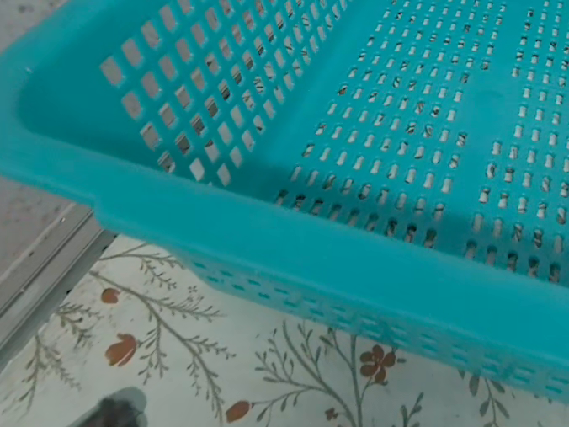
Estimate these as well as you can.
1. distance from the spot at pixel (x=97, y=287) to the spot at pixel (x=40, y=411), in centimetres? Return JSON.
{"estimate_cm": 4.5}
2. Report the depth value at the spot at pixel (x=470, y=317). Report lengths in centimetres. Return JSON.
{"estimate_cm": 10.9}
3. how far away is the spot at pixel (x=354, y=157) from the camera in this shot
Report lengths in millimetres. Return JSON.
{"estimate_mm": 276}
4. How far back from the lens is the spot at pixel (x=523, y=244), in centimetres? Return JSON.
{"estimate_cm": 23.0}
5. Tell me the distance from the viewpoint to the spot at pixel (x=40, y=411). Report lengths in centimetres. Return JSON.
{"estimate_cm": 23.5}
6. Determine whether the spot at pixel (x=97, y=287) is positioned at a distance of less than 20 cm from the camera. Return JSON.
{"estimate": false}
